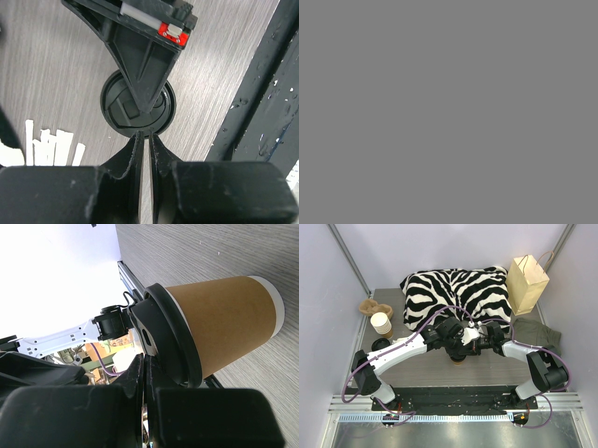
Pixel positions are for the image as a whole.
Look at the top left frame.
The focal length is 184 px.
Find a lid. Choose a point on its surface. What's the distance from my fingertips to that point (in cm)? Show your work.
Where the fingertips would meet: at (145, 135), depth ~ 14.9 cm
Lid: at (113, 105), depth ~ 20.5 cm
Ahead = object depth - fingertip depth = 20.5 - 14.9 = 5.6 cm
Right of the fingertips ~ -3.8 cm
Down from the fingertips ~ -2.7 cm
Straight-line distance = sqrt(ahead**2 + right**2 + down**2) = sqrt(5.6**2 + (-3.8)**2 + (-2.7)**2) = 7.3 cm
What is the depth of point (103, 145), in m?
0.333
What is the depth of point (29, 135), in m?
0.335
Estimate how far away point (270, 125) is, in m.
0.306
